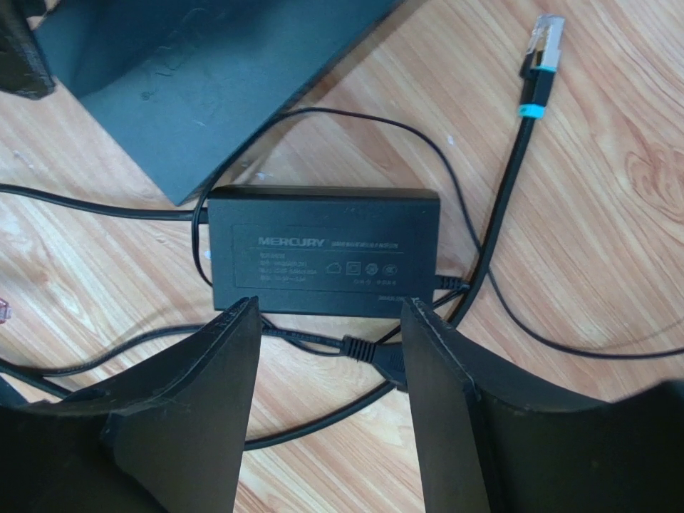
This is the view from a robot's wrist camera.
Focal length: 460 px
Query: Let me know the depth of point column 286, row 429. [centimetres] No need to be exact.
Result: 28 cm
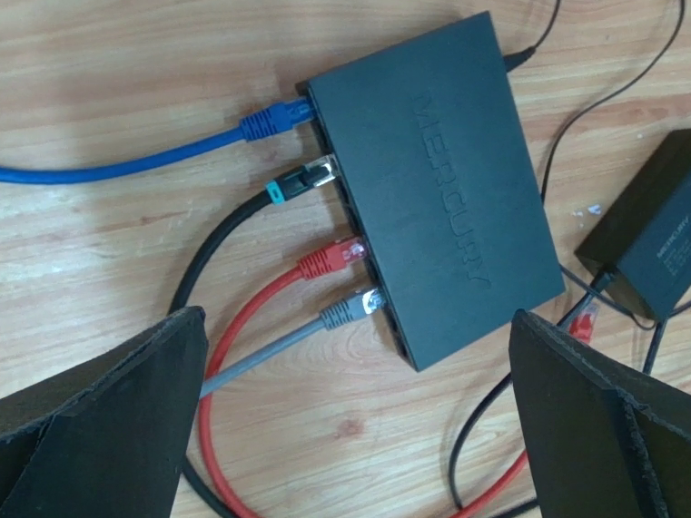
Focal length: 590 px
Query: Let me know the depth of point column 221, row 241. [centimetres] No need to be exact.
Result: 27 cm
